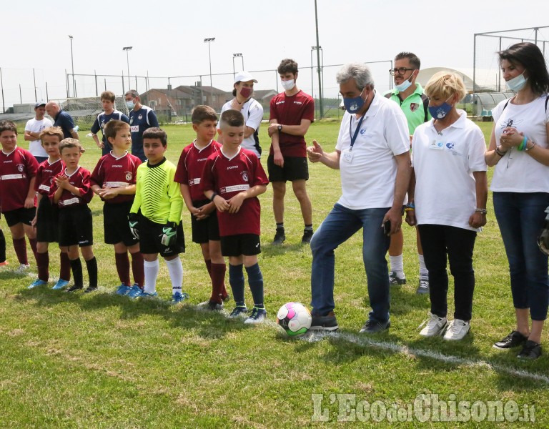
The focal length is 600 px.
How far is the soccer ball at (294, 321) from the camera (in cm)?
469.5
